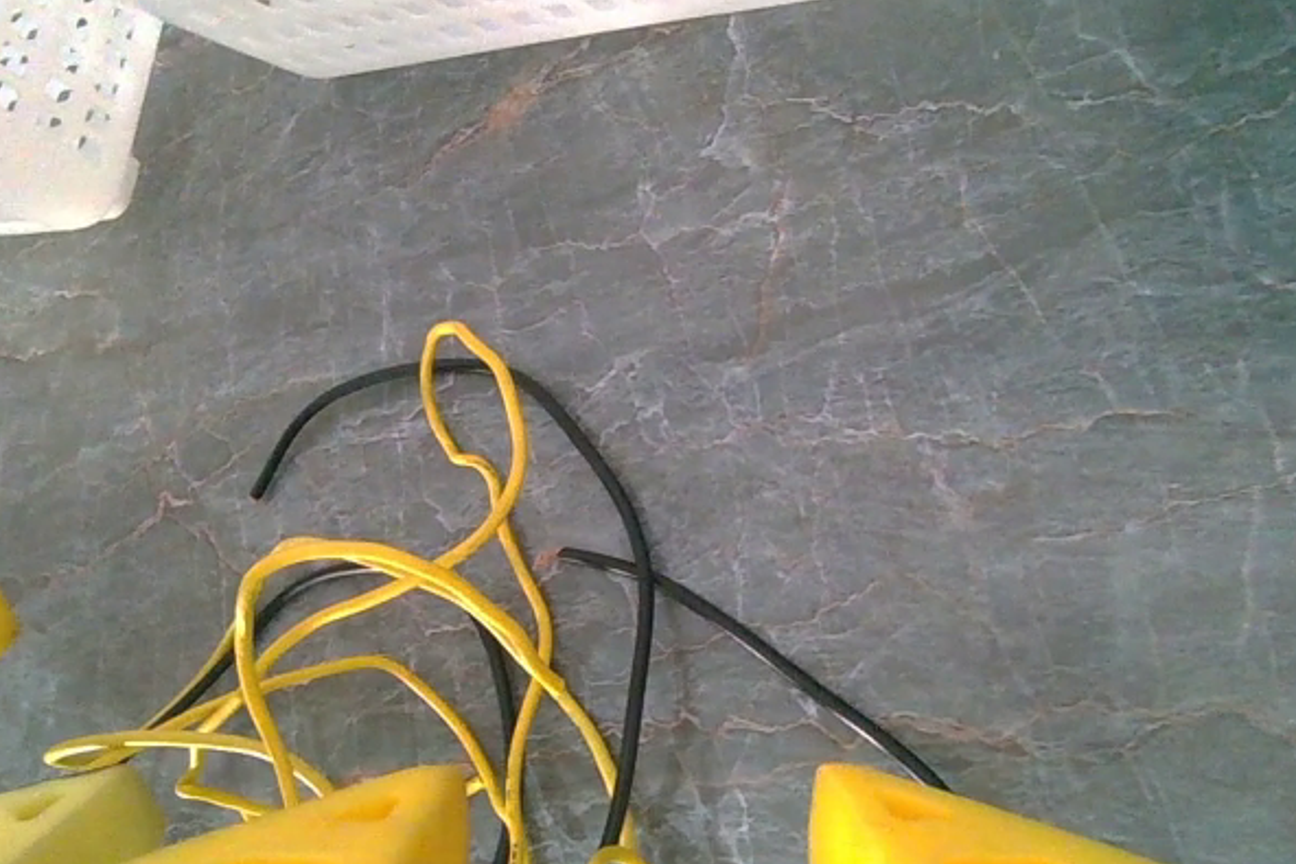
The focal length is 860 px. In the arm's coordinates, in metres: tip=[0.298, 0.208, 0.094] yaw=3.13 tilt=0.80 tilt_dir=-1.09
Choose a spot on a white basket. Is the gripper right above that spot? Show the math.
White basket: pixel (38, 62)
Going straight down, the gripper lands at: (820, 754)
Gap right in the image ≈ -0.194 m
Gap up in the image ≈ 0.179 m
Image right, in the arm's axes = (cos(yaw), sin(yaw)) = (cos(3.13), sin(3.13)) = (-1.000, 0.012)
Image up, in the arm's axes = (-sin(yaw), cos(yaw)) = (-0.012, -1.000)
Move = gap right · image right + gap up · image up = -0.194 · (-1.000, 0.012) + 0.179 · (-0.012, -1.000) = (0.192, -0.181) m
Target = tip + move = (0.298, 0.208) + (0.192, -0.181) = (0.490, 0.027) m
Distance to move = √(0.192² + (-0.181)²) = 0.264 m
Lined up (within 0.02 m)? 0.264 ≥ 0.02, so no
